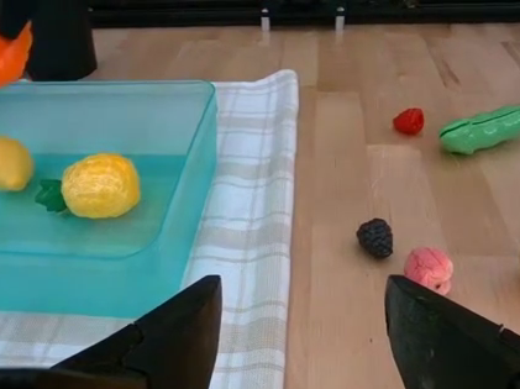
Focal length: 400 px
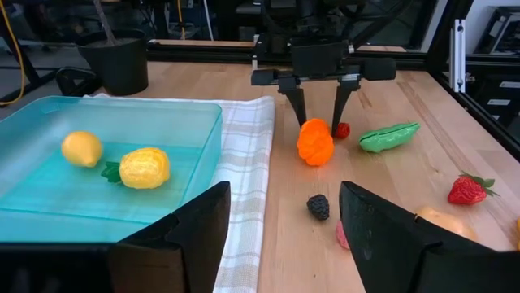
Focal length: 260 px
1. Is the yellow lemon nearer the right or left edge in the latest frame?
left
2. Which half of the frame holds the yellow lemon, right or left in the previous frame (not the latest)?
left
